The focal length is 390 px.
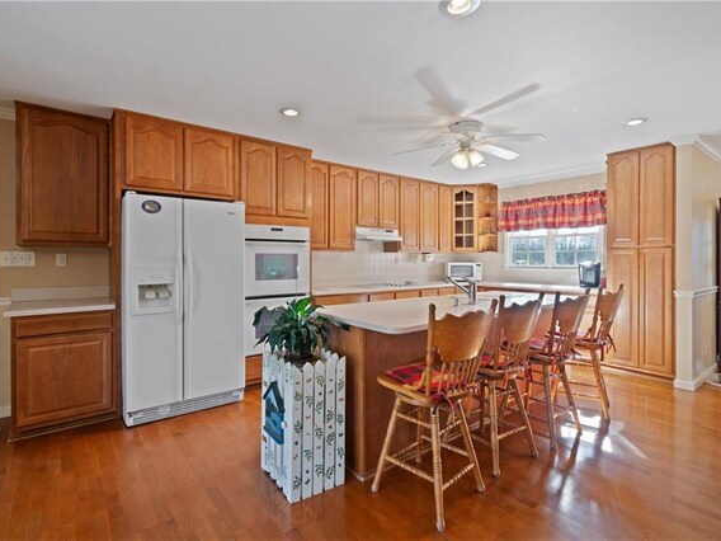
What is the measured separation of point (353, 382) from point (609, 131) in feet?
10.3

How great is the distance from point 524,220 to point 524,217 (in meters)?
0.04

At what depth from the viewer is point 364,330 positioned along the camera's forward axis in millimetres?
2176

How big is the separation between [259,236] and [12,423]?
2157mm

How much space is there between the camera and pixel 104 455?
242 cm

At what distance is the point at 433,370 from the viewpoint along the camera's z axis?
81.1 inches

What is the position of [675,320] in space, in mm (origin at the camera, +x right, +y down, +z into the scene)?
(2995, 476, 3741)

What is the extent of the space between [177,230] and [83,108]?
111 cm

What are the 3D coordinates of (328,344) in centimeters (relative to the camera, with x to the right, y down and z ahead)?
(-21, 47, 245)

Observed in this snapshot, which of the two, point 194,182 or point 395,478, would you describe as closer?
point 395,478

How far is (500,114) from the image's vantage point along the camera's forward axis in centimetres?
301

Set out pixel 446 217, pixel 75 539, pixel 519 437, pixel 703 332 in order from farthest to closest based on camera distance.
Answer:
pixel 446 217 → pixel 703 332 → pixel 519 437 → pixel 75 539

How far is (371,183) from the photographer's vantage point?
5025 millimetres

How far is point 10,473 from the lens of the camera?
7.22ft

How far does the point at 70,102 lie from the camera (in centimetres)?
276

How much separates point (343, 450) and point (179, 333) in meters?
1.66

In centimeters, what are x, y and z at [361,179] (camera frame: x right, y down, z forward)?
(0, -115, 492)

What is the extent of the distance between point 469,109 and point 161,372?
303 centimetres

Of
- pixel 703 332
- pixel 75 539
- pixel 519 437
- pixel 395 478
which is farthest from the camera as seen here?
pixel 703 332

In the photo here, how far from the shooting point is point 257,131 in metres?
3.42

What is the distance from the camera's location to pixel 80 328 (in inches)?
110

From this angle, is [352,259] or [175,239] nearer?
[175,239]

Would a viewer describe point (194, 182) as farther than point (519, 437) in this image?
Yes
